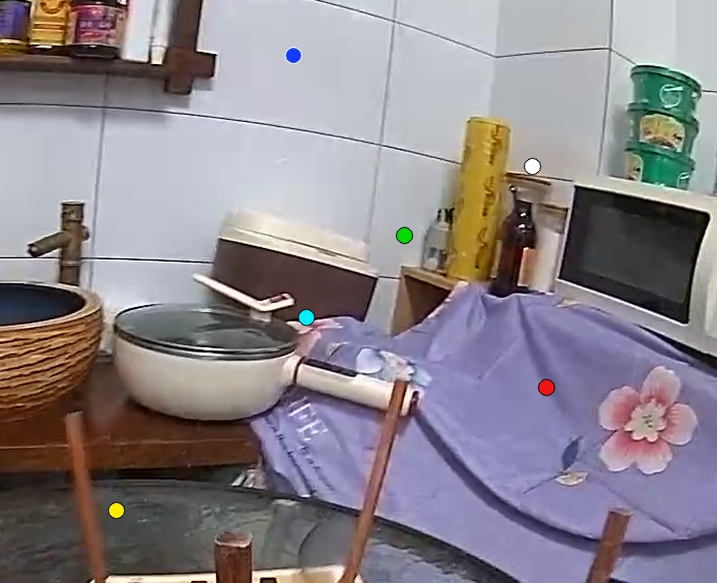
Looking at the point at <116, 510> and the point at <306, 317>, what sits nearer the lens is the point at <116, 510>.
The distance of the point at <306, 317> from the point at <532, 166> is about 0.66 m.
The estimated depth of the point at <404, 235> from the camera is 1.49 m.
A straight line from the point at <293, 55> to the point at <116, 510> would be 1.01 m long.
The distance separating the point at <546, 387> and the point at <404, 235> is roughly 0.58 m.
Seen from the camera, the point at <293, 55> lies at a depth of 1.28 m.
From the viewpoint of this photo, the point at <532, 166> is 1.40 m away.
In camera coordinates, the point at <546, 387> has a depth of 1.03 m.
